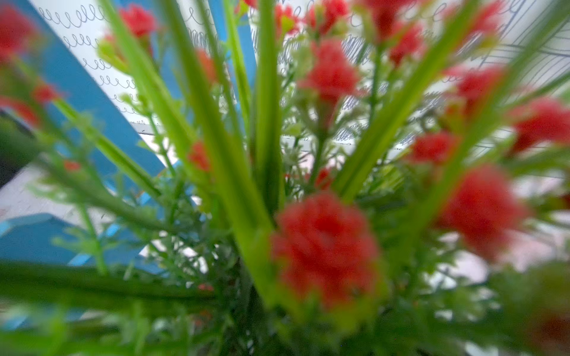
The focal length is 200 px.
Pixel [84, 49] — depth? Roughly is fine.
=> approximately 28 cm
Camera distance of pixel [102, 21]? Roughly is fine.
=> approximately 25 cm
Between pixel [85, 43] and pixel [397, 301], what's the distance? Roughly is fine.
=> approximately 43 cm
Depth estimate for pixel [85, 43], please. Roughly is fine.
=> approximately 28 cm
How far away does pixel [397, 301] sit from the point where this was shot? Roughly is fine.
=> approximately 7 cm
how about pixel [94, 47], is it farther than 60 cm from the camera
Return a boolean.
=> false
